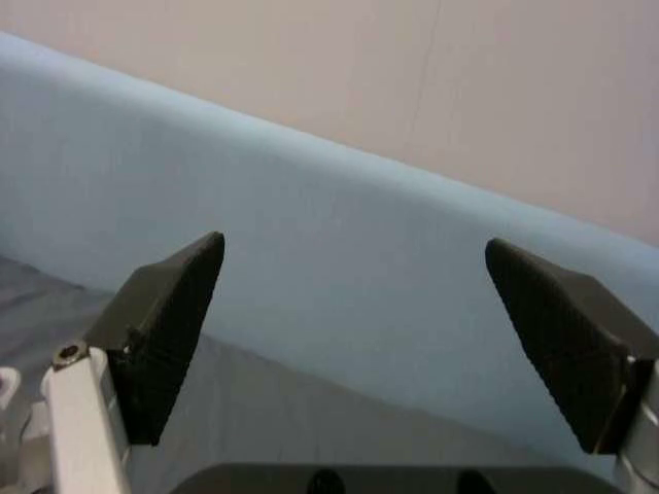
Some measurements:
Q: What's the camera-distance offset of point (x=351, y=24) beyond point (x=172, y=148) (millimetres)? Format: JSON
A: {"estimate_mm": 58}
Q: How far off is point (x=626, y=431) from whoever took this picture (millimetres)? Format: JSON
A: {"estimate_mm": 77}
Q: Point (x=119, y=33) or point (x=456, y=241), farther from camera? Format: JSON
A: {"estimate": "point (x=119, y=33)"}
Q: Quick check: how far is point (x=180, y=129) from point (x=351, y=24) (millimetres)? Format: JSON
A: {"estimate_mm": 238}
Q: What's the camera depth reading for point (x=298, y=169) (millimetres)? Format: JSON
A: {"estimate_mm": 364}
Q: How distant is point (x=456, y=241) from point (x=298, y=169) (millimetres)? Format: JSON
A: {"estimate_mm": 183}
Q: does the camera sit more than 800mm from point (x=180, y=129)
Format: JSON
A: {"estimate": false}
